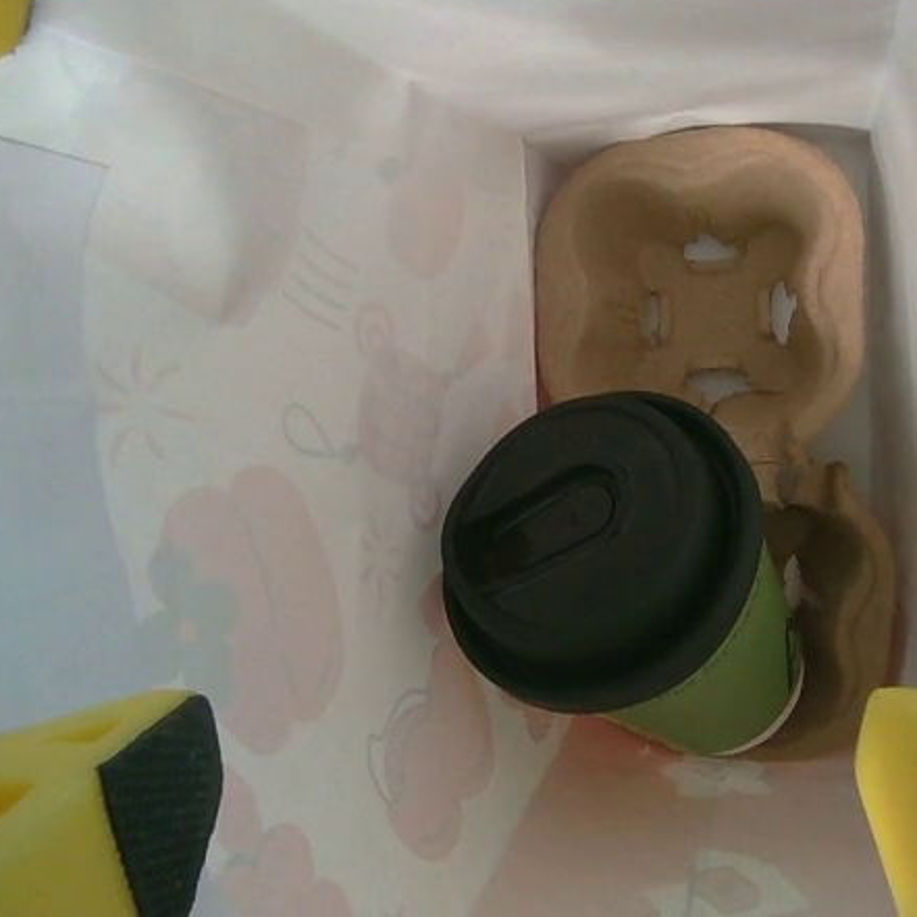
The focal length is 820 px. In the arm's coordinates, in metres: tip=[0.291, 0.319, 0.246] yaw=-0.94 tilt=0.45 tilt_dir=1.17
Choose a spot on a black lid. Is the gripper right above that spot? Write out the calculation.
Black lid: pixel (604, 537)
Where the gripper would land: (640, 535)
Gap right in the image ~ -0.009 m
Gap up in the image ~ -0.002 m
Image right, in the arm's axes = (cos(yaw), sin(yaw)) = (cos(-0.94), sin(-0.94)) = (0.590, -0.808)
Image up, in the arm's axes = (-sin(yaw), cos(yaw)) = (0.808, 0.590)
Move = gap right * image right + gap up * image up = -0.009 * (0.590, -0.808) + (-0.002) * (0.808, 0.590) = (-0.007, 0.006) m
New position = tip + move = (0.291, 0.319) + (-0.007, 0.006) = (0.284, 0.325) m
Length of the move = sqrt((-0.007)**2 + 0.006**2) = 0.009 m
Lined up (within 0.02 m)? 0.009 < 0.02, so yes
